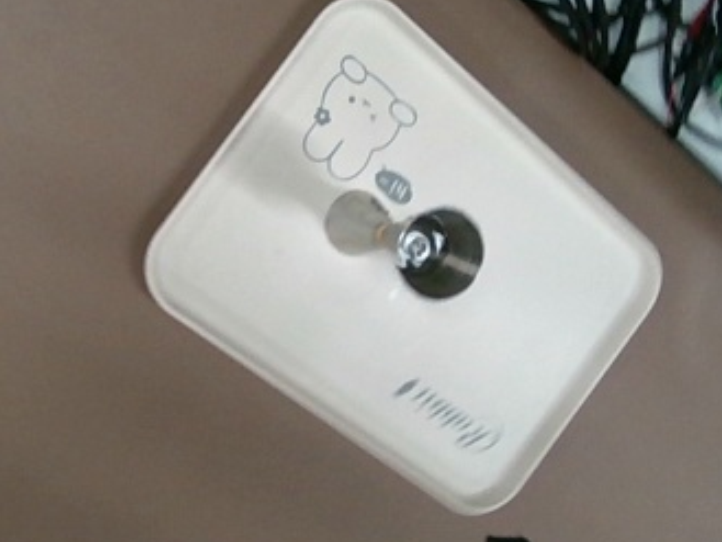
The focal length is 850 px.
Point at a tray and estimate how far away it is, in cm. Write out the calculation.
Position in the image: (260, 260)
Edges: (303, 406), (516, 121)
Span in the image = √((516 - 303)² + (406 - 121)²) = 356 px
Physical span ≈ 22.5 cm
Distance from the camera = focal length × physical span / span in the image = 850 × 22.5 / 356 = 53.7 cm
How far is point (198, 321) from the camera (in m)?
0.50
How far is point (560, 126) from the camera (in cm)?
55.1
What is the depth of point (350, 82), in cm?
50.4
